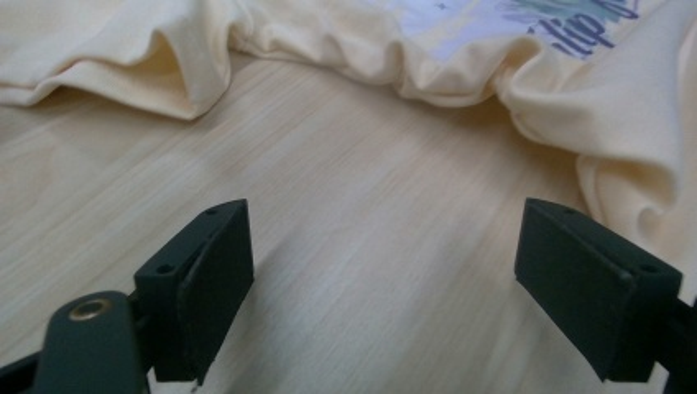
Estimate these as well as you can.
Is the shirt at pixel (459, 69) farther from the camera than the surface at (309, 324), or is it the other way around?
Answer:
the shirt at pixel (459, 69)
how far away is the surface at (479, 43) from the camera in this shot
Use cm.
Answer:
roughly 13.6 centimeters
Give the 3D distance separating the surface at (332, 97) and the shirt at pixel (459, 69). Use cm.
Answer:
roughly 5.4 centimeters
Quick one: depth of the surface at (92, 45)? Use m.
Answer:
roughly 0.139 meters
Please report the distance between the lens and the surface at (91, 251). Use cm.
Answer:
roughly 11.1 centimeters
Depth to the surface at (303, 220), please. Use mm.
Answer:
roughly 119 millimeters
